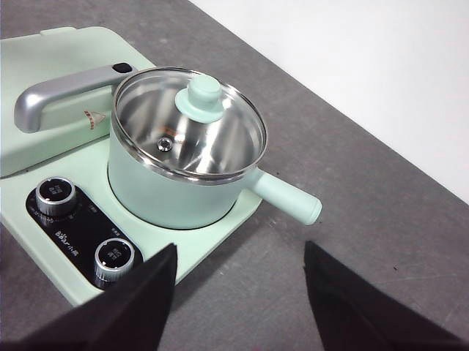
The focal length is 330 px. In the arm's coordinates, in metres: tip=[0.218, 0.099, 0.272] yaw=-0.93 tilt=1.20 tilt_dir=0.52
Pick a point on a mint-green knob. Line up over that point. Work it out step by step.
Mint-green knob: at (198, 102)
Where the gripper would land: below the picture
Offset right in the picture ≈ -0.021 m
Offset up in the picture ≈ 0.201 m
Picture right, in the arm's axes = (cos(yaw), sin(yaw)) = (cos(-0.93), sin(-0.93)) = (0.598, -0.802)
Picture up, in the arm's axes = (-sin(yaw), cos(yaw)) = (0.802, 0.598)
Move = offset right × picture right + offset up × picture up = -0.021 × (0.598, -0.802) + 0.201 × (0.802, 0.598) = (0.149, 0.137) m
Target = tip + move = (0.218, 0.099) + (0.149, 0.137) = (0.367, 0.236) m
Distance to move = √(0.149² + 0.137²) = 0.202 m
Lined up before moving (within 0.02 m)? 0.202 ≥ 0.02, so no
